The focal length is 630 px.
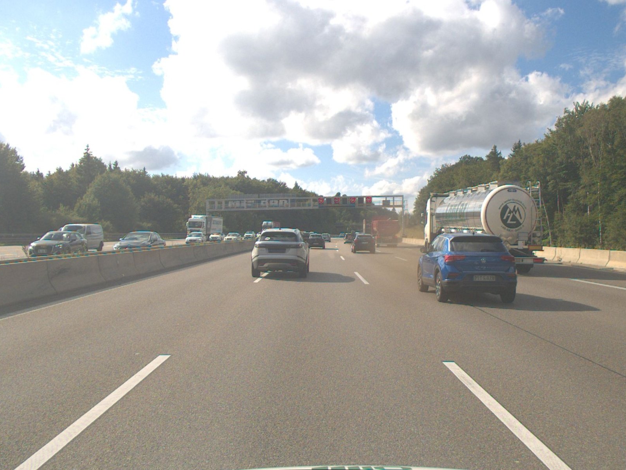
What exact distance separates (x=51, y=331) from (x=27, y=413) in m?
4.69

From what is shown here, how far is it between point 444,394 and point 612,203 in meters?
70.5

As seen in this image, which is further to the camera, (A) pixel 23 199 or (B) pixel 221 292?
(A) pixel 23 199

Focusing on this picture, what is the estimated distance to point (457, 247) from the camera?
44.1 feet

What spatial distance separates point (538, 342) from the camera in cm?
900

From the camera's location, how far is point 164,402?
573 centimetres

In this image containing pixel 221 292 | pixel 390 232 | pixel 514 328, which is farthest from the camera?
pixel 390 232

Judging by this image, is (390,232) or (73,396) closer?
(73,396)

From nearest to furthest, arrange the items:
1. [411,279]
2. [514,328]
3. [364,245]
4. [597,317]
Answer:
[514,328] → [597,317] → [411,279] → [364,245]

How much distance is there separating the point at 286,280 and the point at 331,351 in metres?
12.0

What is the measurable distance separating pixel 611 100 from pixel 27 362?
260 feet

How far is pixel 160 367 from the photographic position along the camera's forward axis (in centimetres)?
722

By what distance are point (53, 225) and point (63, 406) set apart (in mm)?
80324

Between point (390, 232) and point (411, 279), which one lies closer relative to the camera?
point (411, 279)

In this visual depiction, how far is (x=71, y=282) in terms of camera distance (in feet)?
53.2

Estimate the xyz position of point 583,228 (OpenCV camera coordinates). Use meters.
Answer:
(32.64, -0.72, 75.58)

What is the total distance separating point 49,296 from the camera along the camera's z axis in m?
14.7

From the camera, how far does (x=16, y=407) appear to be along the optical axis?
5532mm

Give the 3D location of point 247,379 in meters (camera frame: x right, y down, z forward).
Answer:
(-0.69, 1.45, 6.70)

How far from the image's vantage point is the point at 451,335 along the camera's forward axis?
31.5 ft

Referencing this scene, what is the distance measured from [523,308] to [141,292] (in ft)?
30.2

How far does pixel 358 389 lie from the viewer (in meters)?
6.27

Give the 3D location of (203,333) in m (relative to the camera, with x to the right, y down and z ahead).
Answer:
(-1.67, 1.42, 9.70)
